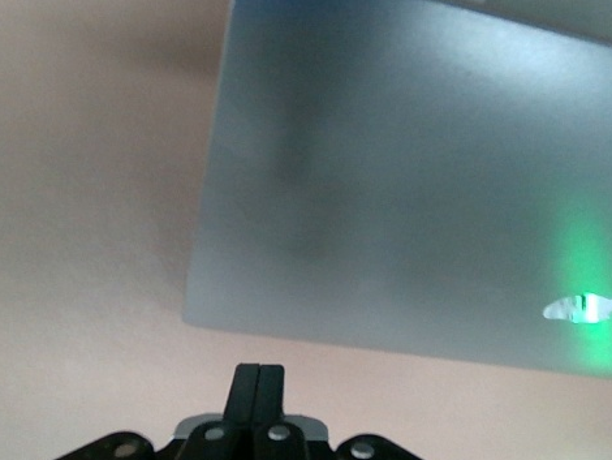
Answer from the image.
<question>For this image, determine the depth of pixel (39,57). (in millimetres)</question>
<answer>approximately 178 mm</answer>
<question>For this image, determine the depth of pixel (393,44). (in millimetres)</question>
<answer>approximately 179 mm</answer>
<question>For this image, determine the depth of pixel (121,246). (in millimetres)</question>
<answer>approximately 232 mm</answer>
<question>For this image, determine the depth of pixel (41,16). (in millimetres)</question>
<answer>approximately 170 mm</answer>
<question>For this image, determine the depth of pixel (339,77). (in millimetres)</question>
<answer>approximately 185 mm</answer>
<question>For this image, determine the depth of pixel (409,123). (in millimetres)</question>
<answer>approximately 198 mm</answer>
